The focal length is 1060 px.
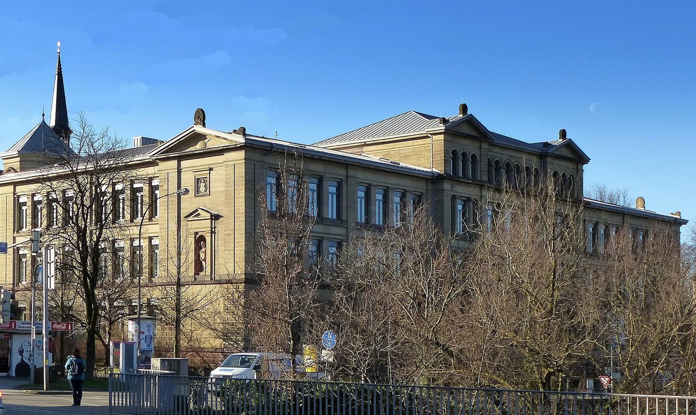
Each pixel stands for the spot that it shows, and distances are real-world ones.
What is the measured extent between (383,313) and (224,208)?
34422mm

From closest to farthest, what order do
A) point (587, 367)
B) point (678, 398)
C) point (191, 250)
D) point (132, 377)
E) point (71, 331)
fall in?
point (678, 398) < point (132, 377) < point (587, 367) < point (71, 331) < point (191, 250)

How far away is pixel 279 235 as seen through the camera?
1242 inches

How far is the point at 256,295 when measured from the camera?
141 feet

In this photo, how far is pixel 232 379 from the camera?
23641 millimetres

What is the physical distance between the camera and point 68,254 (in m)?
56.1

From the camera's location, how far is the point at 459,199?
7900cm

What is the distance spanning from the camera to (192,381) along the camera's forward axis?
24.2 metres

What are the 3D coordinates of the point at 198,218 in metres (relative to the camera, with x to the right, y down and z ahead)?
(-9.58, 0.73, 68.19)

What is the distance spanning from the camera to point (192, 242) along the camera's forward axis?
68750 millimetres

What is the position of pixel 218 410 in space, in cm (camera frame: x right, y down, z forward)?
(-287, 450, 2362)

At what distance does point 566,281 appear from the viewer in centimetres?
3136

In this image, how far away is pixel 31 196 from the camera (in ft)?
261

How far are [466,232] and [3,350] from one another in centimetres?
3326

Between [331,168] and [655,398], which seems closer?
[655,398]

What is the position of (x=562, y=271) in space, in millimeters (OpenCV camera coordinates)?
(6400, 1914, 31750)

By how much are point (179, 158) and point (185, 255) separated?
643 cm

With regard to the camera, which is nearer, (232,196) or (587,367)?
(587,367)

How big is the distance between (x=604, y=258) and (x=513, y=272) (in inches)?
1425

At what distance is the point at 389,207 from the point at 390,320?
41.6 metres

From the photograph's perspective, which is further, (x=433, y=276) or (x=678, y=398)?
(x=433, y=276)

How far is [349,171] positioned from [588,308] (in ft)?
136

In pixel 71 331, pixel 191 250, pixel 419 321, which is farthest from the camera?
pixel 191 250
